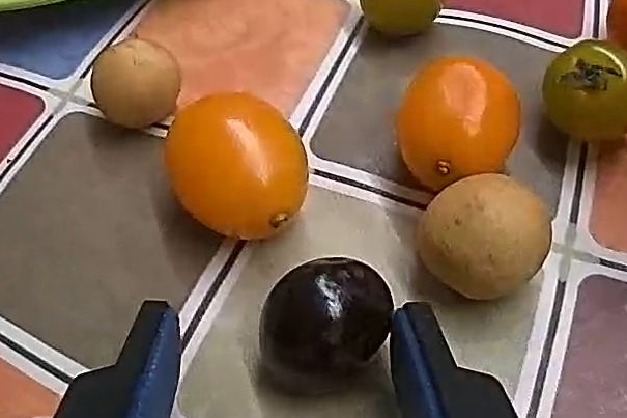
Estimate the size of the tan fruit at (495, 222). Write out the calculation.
True size: about 2.7 cm
Opposite edges: (444, 286), (525, 186)
Size in the image = sqrt((525 - 444)^2 + (286 - 186)^2) = 129 px
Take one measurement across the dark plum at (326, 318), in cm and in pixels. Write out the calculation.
True size: about 2.7 cm
Opposite edges: (326, 257), (326, 392)
Size in the image = 392 - 257 = 135 px
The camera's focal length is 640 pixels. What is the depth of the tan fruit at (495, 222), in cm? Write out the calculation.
Depth = focal length * true size / size in the image = 640 * 2.7 / 129 = 13.4 cm
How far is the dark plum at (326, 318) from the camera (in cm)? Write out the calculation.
Depth = focal length * true size / size in the image = 640 * 2.7 / 135 = 12.8 cm
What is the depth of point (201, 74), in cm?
19.6
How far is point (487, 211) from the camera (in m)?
0.13
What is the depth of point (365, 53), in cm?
19.6
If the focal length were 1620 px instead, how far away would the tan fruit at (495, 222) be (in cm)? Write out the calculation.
Depth = focal length * true size / size in the image = 1620 * 2.7 / 129 = 33.9 cm
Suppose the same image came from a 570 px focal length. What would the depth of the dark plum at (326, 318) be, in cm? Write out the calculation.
Depth = focal length * true size / size in the image = 570 * 2.7 / 135 = 11.4 cm
